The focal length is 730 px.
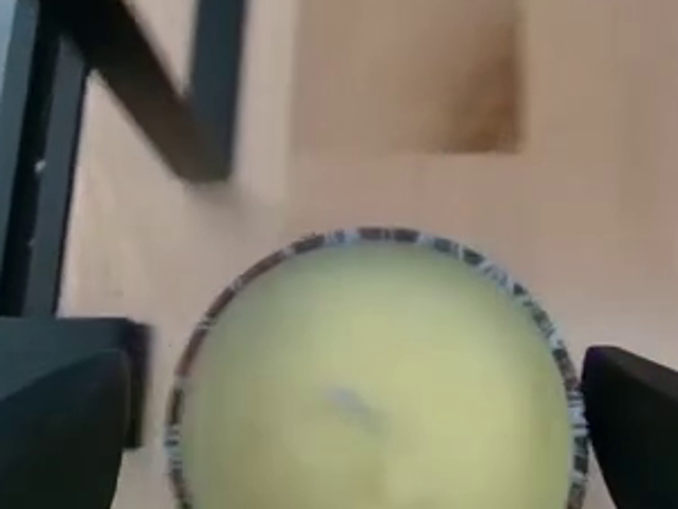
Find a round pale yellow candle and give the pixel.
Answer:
(361, 440)

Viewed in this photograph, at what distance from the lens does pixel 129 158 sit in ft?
0.493

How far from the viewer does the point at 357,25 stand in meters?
0.154

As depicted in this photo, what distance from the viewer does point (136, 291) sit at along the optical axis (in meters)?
0.144

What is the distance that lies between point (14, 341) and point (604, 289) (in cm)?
11.3

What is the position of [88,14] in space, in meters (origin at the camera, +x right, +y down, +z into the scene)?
(-0.030, -0.028, 0.084)

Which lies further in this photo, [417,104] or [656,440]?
[417,104]

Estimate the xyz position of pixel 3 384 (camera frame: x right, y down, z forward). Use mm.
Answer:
(-65, 25, 137)

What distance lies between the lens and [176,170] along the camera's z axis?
140mm

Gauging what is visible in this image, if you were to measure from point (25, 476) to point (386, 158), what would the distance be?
0.096 meters

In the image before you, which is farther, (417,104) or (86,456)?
(417,104)

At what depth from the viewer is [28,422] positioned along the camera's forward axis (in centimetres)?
7.6

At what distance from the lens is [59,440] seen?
0.260 ft

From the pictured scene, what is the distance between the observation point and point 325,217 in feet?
0.477

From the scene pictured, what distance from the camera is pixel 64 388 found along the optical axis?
0.283 ft

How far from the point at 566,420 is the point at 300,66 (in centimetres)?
9.4

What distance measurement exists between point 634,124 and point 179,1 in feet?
0.320
